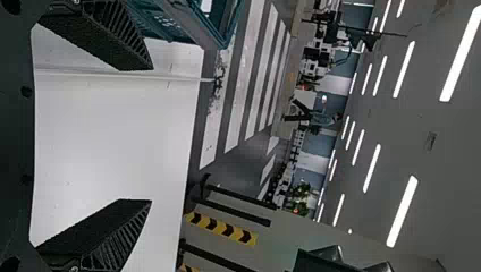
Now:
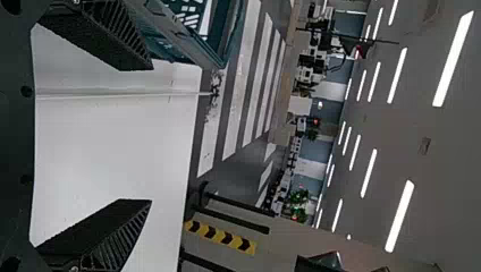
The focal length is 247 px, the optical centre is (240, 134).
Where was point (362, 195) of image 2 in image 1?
[364, 190]
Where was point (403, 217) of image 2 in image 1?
[405, 212]
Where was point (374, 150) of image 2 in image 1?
[378, 145]
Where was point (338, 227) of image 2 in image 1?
[339, 221]
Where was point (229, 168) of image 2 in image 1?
[232, 160]
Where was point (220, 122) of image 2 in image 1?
[223, 115]
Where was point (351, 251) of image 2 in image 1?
[352, 244]
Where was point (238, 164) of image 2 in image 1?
[241, 157]
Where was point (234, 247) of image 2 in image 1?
[234, 239]
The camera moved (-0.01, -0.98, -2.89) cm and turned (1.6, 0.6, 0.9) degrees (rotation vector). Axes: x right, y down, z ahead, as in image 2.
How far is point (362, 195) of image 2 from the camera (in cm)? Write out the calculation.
Same point in image 1: (364, 190)
Lens distortion: small
Corrected for the turn = (364, 190) rotated by (-1.6, -0.6, -0.9) degrees = (363, 195)
Disparity in x = 363 - 362 = 1 px, too small to triangulate
Depth: about 617.5 cm
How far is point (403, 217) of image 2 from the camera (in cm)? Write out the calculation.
Same point in image 1: (405, 212)
Lens distortion: small
Corrected for the turn = (405, 212) rotated by (-1.6, -0.6, -0.9) degrees = (404, 216)
Disparity in x = 404 - 403 = 1 px, too small to triangulate
Depth: about 366.9 cm
